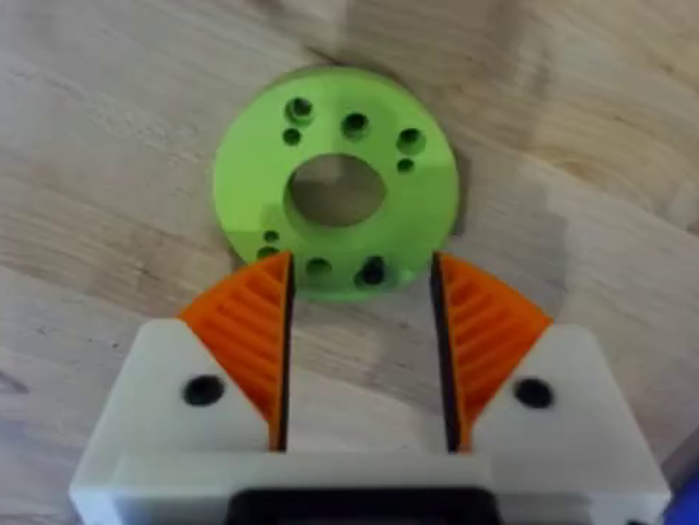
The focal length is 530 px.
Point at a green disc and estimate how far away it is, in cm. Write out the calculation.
Pixel: (334, 110)
Edge pixels: (235, 121), (442, 244)
Span in the image = sqrt((442 - 235)**2 + (244 - 121)**2) = 241 px
Physical span ~ 8.5 cm
Depth = focal length * physical span / span in the image = 530 * 8.5 / 241 = 18.7 cm
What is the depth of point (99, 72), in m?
0.186
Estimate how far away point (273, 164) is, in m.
0.182
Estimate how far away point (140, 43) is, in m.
0.181
